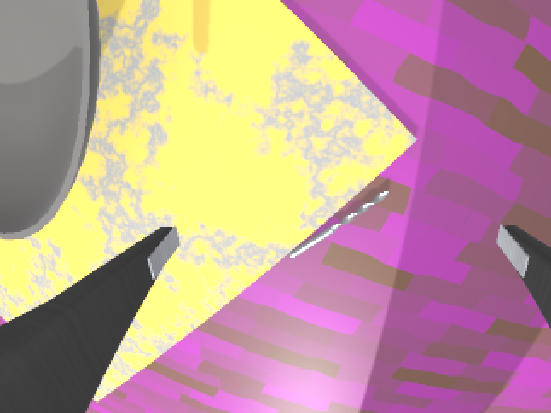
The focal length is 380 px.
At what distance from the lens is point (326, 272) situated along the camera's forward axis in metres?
0.162

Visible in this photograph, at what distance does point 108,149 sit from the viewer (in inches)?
6.01

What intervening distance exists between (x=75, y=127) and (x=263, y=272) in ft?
0.322

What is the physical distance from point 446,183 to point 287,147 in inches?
2.47

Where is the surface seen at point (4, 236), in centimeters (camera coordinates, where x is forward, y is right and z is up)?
(13.8, -11.9, -1.9)

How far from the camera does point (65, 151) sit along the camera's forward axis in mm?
141

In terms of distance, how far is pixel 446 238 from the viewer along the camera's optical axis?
0.146m

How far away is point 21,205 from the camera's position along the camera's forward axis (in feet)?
0.482

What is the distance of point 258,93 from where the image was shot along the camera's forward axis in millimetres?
131

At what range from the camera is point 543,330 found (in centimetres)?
16.2

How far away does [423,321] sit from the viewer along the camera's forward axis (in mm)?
167

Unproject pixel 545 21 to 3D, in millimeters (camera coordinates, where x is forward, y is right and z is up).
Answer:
(101, 99, 65)
